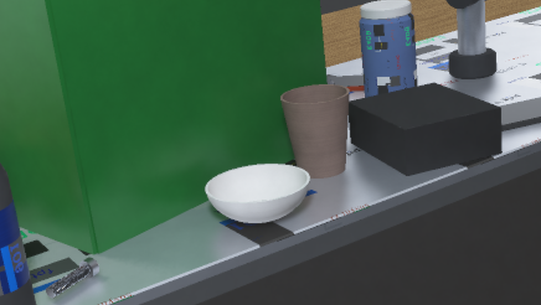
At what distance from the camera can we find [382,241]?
0.486 meters

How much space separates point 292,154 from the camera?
1.113 m

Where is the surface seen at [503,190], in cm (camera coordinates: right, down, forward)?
(13.7, 2.2, 53.1)

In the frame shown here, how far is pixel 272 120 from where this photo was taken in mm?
1076

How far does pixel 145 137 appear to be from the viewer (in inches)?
36.53

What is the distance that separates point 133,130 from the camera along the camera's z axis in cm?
91.4

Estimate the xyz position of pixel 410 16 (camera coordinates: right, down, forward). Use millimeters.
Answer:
(186, -182, 1196)

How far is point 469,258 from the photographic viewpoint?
0.528 metres

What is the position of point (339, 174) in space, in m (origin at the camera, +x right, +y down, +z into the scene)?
(0.081, 0.026, 1.048)

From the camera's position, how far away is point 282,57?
3.518 feet

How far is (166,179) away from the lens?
3.147 feet

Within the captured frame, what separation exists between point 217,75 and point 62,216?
0.776ft

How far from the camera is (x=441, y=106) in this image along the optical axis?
106.6cm

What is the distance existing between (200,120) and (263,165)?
0.289 ft
